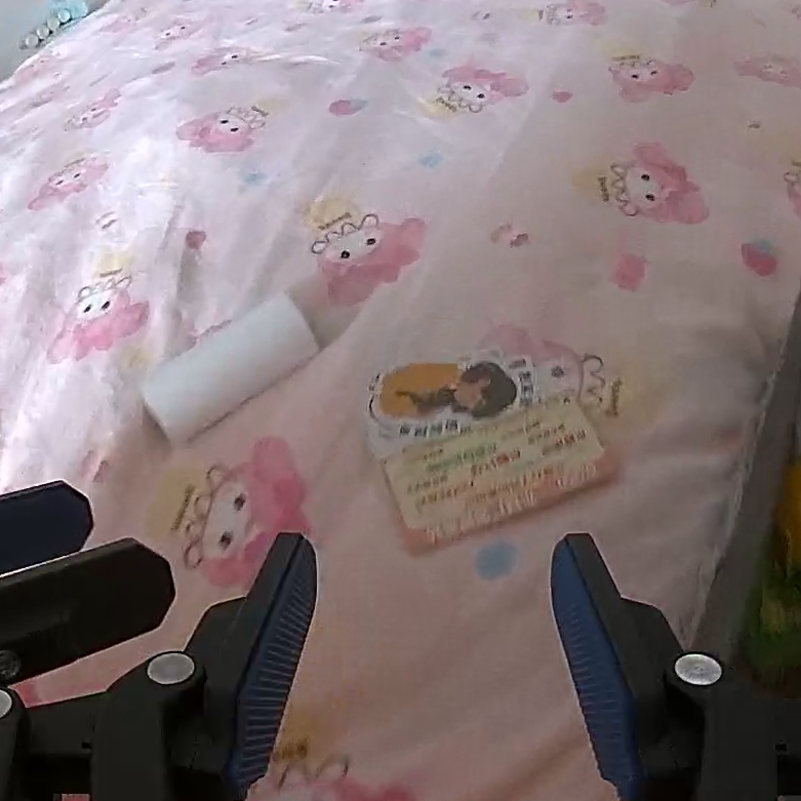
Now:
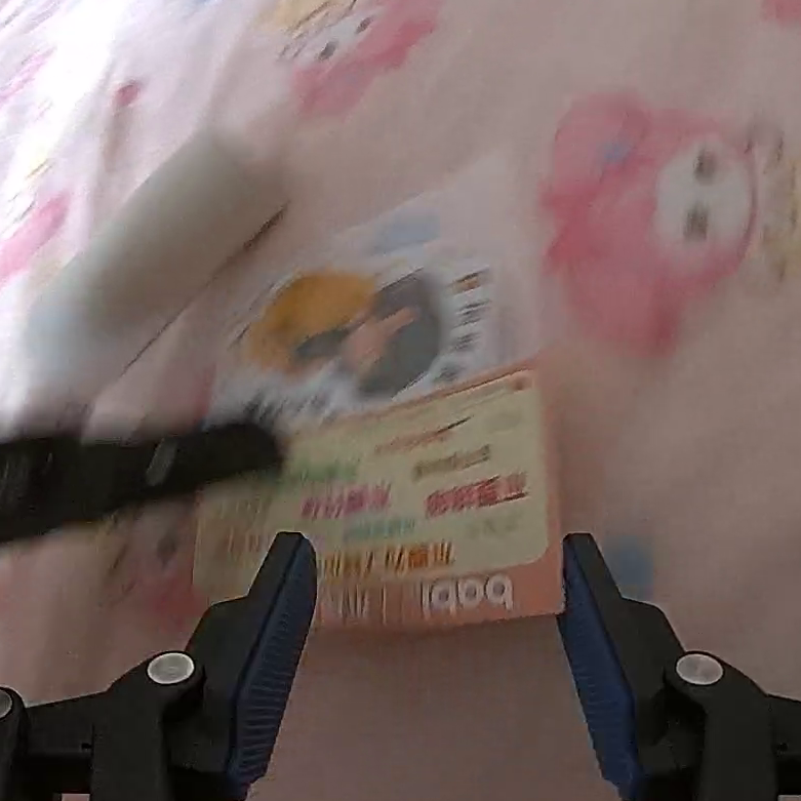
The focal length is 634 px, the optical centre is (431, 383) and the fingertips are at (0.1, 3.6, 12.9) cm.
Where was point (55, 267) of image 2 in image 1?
[142, 357]
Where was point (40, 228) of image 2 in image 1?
[122, 322]
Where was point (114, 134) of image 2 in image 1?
[184, 269]
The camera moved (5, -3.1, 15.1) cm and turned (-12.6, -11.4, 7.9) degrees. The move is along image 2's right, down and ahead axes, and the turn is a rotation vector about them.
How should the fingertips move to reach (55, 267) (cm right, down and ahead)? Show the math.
Match in image 1: (142, 357)
Lens distortion: too large to triangulate
Estimated depth ≈ 24.2 cm
Right of the camera ≈ -16.7 cm
Down from the camera ≈ -5.2 cm
Offset = (right, down, depth) - fingertips = (-16.7, -5.2, 24.2) - (0.1, 3.6, 12.9) = (-16.8, -8.8, 11.3) cm
Between the fingers? no
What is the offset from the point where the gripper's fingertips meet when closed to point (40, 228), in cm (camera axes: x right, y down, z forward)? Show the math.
Match in image 1: (122, 322)
Lens distortion: too large to triangulate
Estimated depth ≈ 25.8 cm
Right of the camera ≈ -18.9 cm
Down from the camera ≈ -7.5 cm
Offset = (right, down, depth) - fingertips = (-18.9, -7.5, 25.8) - (0.1, 3.6, 12.9) = (-19.0, -11.1, 12.9) cm
Between the fingers? no
